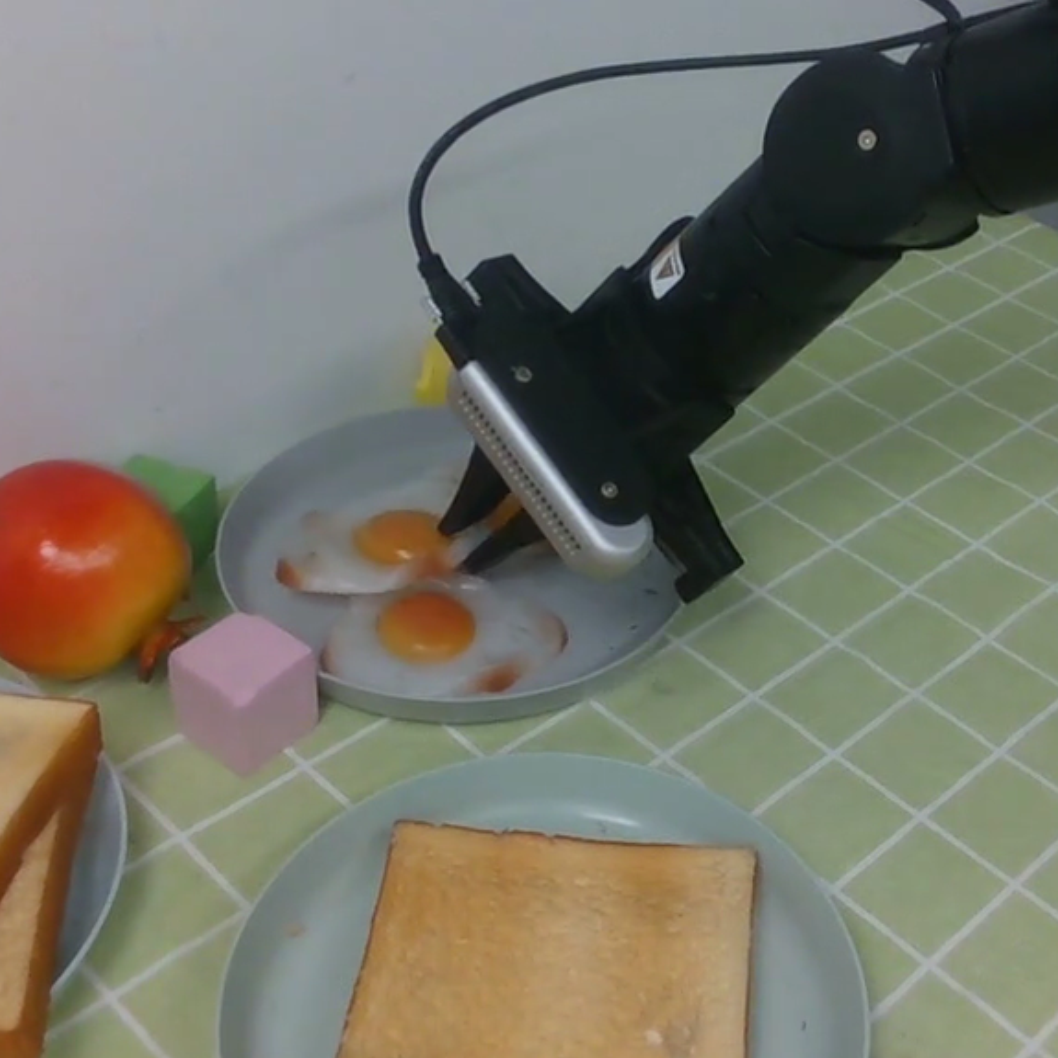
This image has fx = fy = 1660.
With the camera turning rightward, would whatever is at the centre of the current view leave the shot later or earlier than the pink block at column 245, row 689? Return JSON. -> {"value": "later"}
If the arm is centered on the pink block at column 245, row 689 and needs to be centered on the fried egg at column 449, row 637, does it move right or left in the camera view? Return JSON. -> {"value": "right"}
